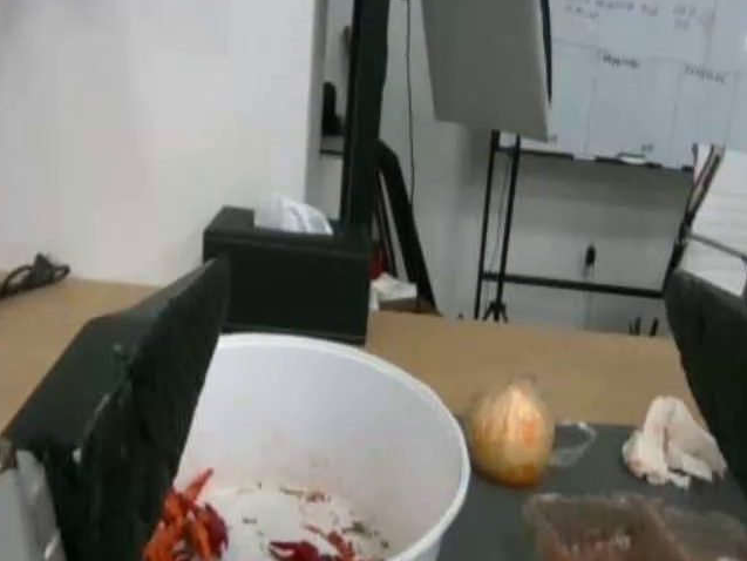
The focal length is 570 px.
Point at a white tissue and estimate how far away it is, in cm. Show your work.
Position in the image: (279, 214)
Edges: (256, 209), (326, 218)
Apparent size = sqrt((326 - 256)**2 + (218 - 209)**2) = 71 px
Actual size ~ 8.9 cm
Depth = focal length * actual size / apparent size = 570 * 8.9 / 71 = 71.5 cm
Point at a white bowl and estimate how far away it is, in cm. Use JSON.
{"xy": [310, 413], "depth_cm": 43.8}
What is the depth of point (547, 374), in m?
0.716
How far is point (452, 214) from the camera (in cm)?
313.1
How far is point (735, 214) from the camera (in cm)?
254.0
